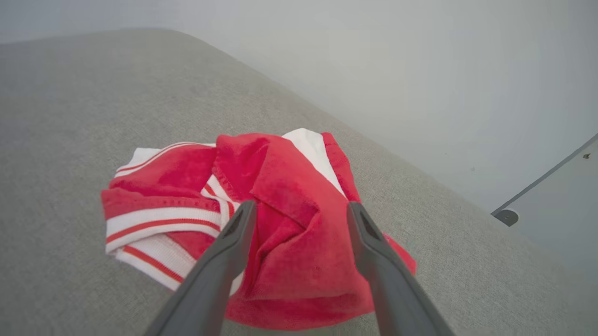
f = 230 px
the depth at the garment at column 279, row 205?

12.0 cm

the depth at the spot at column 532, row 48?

35.6 cm

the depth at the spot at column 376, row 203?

25.5 cm

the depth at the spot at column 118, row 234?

11.7 cm

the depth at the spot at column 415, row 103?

50.5 cm

